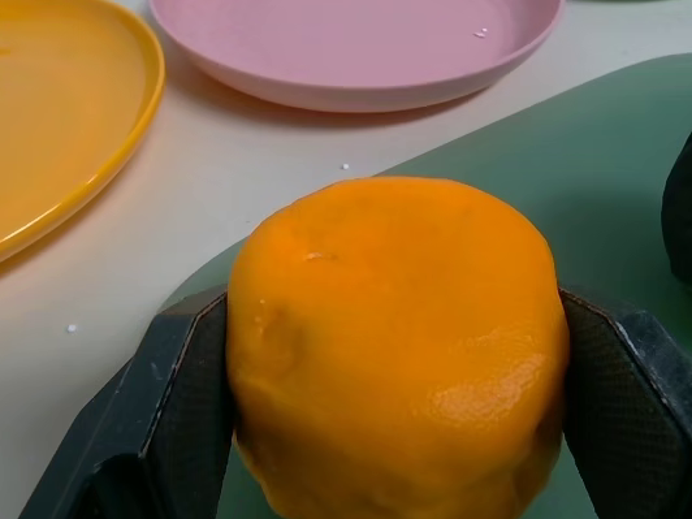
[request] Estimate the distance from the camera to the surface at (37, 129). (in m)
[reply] 0.206m
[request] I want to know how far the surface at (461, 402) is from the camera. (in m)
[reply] 0.069m
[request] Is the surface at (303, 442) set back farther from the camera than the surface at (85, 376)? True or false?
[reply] false
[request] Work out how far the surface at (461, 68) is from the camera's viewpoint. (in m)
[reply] 0.232m
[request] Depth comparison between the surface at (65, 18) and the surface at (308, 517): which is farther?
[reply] the surface at (65, 18)
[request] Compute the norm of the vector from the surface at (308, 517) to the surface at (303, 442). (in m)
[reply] 0.016m
